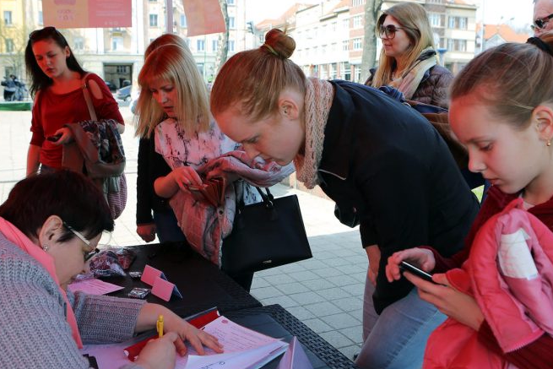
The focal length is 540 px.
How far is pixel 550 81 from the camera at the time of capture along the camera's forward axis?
1.02 m

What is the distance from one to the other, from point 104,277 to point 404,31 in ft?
6.74

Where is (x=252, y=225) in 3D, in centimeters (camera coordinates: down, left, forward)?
(16, 9, 212)

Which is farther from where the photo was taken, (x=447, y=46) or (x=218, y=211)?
(x=447, y=46)

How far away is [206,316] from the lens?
1.58 meters

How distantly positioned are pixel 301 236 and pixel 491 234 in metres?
1.25

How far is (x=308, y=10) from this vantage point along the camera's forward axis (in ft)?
181

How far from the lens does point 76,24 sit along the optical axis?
3.43 m

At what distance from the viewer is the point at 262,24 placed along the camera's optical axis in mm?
60070

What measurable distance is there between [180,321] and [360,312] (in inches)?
92.7

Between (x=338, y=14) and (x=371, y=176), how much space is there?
51.1 meters

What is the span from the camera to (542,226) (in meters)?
0.86

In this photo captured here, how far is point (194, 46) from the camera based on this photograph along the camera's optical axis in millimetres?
47685

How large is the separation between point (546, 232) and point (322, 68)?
50351 mm

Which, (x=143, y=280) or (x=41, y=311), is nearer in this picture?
(x=41, y=311)

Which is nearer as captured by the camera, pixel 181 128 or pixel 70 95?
pixel 181 128

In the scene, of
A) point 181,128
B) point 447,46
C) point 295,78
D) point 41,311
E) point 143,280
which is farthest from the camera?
point 447,46

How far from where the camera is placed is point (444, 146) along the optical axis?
57.7 inches

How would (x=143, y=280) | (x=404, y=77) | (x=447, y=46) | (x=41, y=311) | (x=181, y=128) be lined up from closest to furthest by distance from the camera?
1. (x=41, y=311)
2. (x=143, y=280)
3. (x=181, y=128)
4. (x=404, y=77)
5. (x=447, y=46)

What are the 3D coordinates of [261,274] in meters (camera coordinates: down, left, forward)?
(0.72, 0.13, 4.38)

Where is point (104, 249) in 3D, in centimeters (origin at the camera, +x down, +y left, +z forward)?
(26, 69, 213)

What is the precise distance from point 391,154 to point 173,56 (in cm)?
130

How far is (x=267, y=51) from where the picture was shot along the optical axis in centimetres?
149
